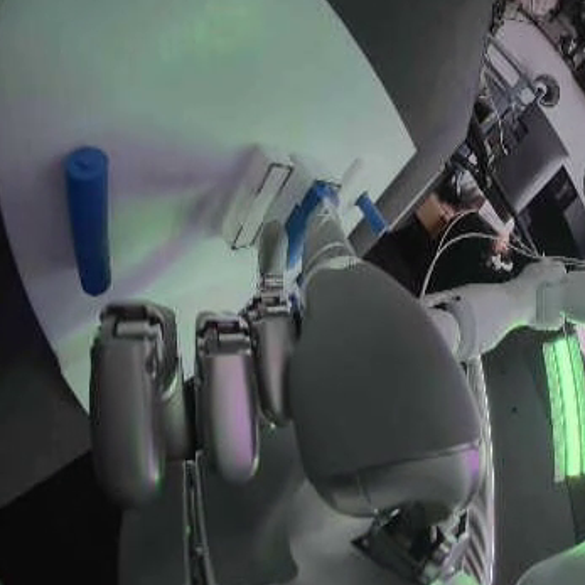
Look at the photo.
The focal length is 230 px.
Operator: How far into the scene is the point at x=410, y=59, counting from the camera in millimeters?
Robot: 121
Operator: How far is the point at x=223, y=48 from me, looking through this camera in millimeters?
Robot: 62
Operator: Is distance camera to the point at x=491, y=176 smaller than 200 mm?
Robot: No
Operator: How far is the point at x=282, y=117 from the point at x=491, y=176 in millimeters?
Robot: 812
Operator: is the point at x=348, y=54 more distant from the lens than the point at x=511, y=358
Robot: No
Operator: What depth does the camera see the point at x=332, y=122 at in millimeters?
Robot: 130
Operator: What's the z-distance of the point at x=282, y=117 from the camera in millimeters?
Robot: 104
